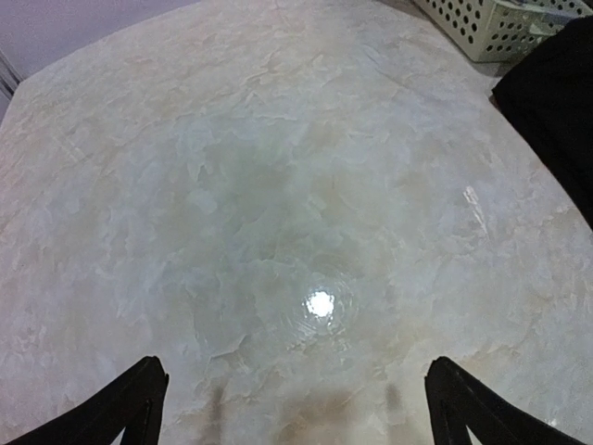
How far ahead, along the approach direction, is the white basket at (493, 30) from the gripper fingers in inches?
8.5
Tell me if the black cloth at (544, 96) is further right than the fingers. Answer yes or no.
yes
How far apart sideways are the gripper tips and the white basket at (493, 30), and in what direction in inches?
right 7.5
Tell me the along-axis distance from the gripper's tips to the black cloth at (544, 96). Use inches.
6.8
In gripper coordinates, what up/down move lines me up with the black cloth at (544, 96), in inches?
up 3.9
